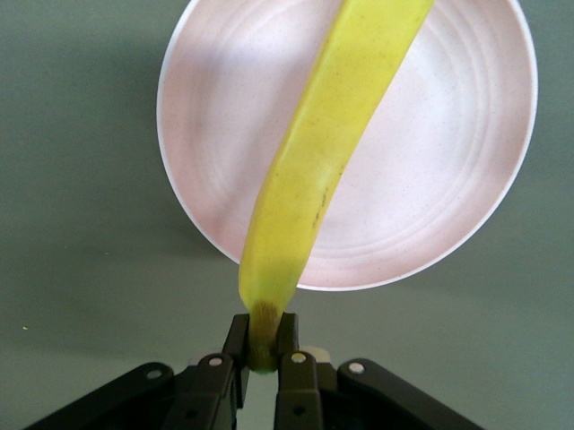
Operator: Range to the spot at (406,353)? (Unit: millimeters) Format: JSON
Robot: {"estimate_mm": 282}
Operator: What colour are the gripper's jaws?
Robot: The gripper's jaws are black.
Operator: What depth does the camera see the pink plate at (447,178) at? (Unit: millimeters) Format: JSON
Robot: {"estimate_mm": 205}
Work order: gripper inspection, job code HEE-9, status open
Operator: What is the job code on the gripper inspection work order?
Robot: The job code is HEE-9.
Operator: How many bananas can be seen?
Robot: There is one banana.
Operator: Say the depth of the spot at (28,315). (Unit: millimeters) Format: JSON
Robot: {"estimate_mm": 281}
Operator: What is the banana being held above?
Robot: a pale pink plate
